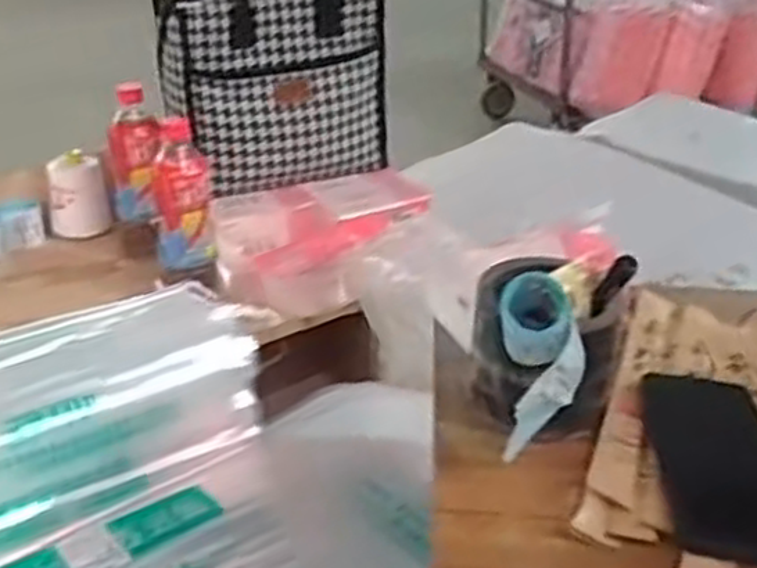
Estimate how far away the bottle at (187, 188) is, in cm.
110.6
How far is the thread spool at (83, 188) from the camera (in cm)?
130.9
